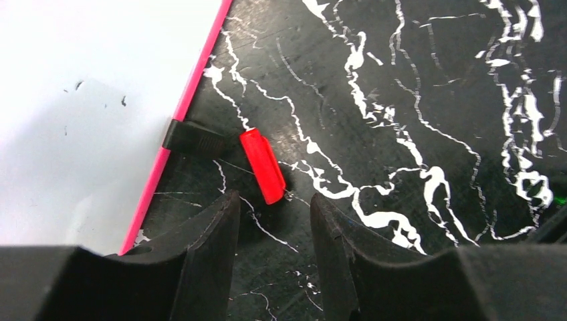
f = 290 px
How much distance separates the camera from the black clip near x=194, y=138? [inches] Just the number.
5.0

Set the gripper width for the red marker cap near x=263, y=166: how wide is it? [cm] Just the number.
1.4

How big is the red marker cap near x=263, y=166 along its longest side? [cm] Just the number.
4.2

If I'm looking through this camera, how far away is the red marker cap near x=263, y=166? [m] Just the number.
0.158

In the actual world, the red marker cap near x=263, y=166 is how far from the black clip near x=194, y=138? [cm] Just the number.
4.4

